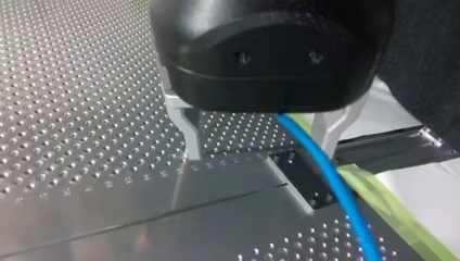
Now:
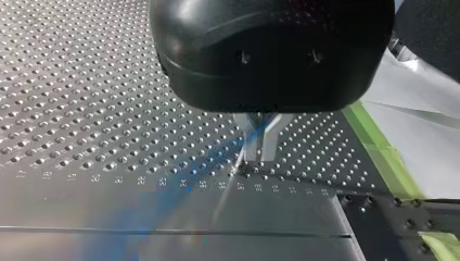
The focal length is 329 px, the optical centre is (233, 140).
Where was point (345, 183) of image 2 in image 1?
[272, 145]
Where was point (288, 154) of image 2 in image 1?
[223, 133]
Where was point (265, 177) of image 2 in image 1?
[211, 156]
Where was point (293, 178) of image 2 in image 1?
[233, 151]
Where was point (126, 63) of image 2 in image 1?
[48, 81]
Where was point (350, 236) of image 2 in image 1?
[287, 183]
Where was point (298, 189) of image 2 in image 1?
[240, 159]
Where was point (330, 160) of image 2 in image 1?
[256, 130]
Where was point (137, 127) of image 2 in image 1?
[85, 139]
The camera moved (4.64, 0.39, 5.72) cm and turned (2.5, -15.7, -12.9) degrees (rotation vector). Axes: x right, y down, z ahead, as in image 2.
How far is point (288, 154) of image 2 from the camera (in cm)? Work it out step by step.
Same point in image 1: (223, 133)
Lens distortion: small
Without the rotation = (223, 133) rotated by (-2.5, 15.7, 12.9) degrees = (314, 156)
Parallax in x = 314 − 288 = 26 px
Pixels from centre = 314 − 233 = 81 px
Depth = (focal length × move right − pixels from centre × move ahead) / parallax = (329 × 4.64 − 81 × 5.72) / 26 = (1526.56 − 463.32) / 26 = 1063.24 / 26 = 40.9 cm
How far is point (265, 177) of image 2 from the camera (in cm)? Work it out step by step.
Same point in image 1: (211, 156)
Lens distortion: small
Without the rotation = (211, 156) rotated by (-2.5, 15.7, 12.9) degrees = (297, 176)
Parallax in x = 297 − 265 = 32 px
Pixels from centre = 297 − 233 = 64 px
Depth = (focal length × move right − pixels from centre × move ahead) / parallax = (329 × 4.64 − 64 × 5.72) / 32 = (1526.56 − 366.08) / 32 = 1160.48 / 32 = 36.3 cm
